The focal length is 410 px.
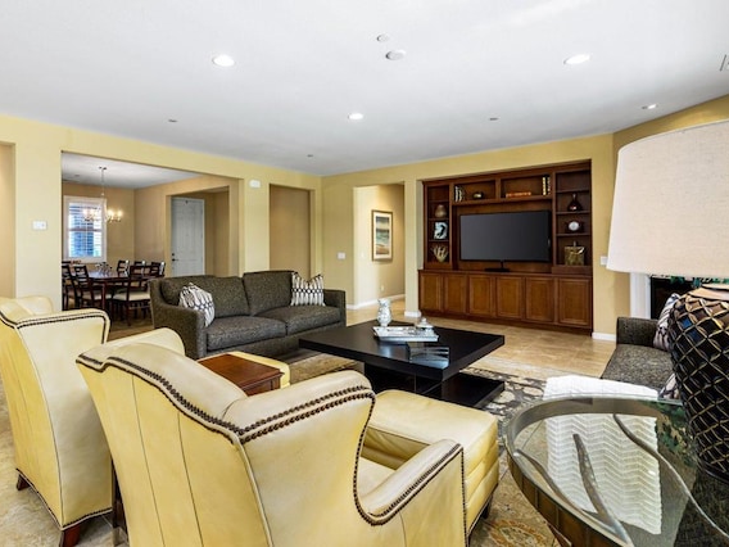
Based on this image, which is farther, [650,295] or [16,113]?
[650,295]

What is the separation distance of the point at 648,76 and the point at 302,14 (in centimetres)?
298

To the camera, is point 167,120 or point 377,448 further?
point 167,120

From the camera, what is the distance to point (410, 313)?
283 inches

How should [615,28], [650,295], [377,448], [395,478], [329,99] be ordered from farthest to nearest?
1. [650,295]
2. [329,99]
3. [615,28]
4. [377,448]
5. [395,478]

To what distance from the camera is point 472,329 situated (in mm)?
5979

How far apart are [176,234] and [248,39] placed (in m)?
7.51

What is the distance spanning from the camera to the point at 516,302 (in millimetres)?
6211

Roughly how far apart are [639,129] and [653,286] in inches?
73.0

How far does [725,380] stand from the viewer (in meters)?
0.92

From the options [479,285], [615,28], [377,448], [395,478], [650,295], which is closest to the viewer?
[395,478]

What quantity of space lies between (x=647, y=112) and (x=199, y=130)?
16.5ft

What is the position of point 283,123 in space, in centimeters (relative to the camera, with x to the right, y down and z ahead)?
(-95, -173, 469)

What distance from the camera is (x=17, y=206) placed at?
14.2 feet

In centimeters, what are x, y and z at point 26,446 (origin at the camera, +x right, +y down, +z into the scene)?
(-146, 75, 170)

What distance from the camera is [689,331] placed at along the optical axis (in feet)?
3.16

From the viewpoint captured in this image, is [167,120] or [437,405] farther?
[167,120]

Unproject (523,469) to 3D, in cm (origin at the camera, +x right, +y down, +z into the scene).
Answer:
(41, 51, 108)

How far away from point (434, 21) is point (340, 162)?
169 inches

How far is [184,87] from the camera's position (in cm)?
359

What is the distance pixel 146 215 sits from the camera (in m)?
9.52

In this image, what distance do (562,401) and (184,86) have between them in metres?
3.75

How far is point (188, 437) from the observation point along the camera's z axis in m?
0.67
